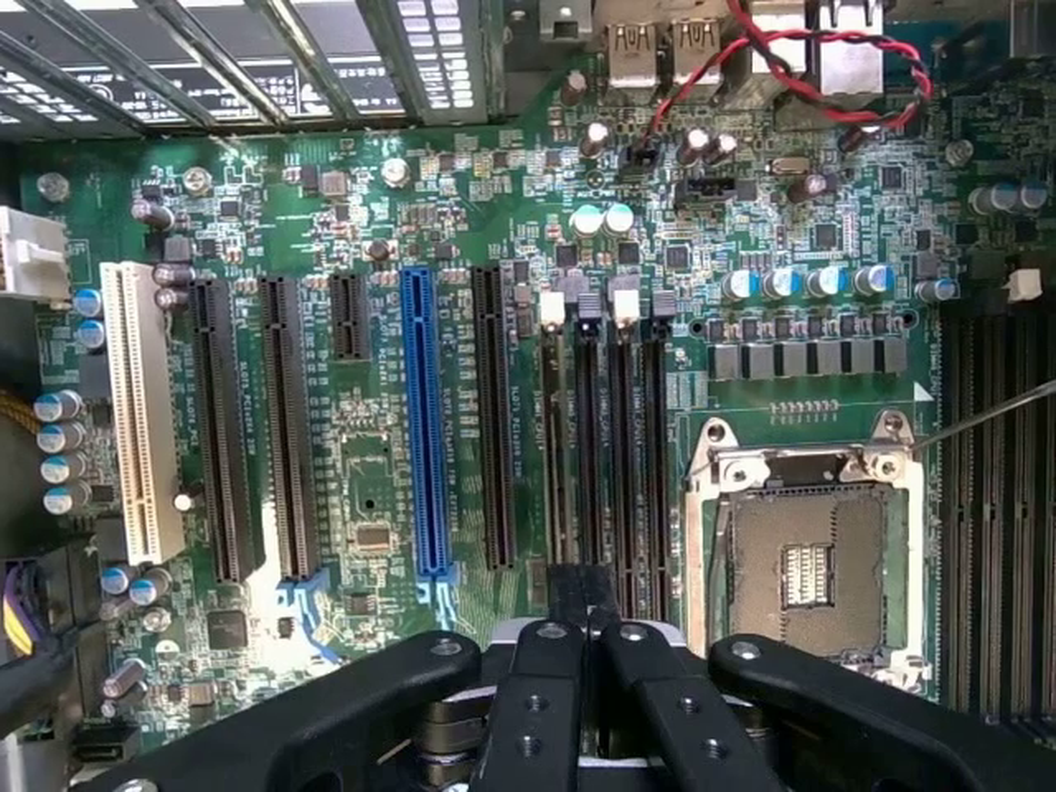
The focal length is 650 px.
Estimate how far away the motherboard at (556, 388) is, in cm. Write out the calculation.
Actual size ≈ 26.7 cm
Edges: (76, 419), (939, 364)
Size in pixels = sqrt((939 - 76)^2 + (419 - 364)^2) = 865 px
Depth = focal length * actual size / size in pixels = 650 * 26.7 / 865 = 20.1 cm
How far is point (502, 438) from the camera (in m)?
0.196
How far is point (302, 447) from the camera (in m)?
0.196
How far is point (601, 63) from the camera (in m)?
0.186
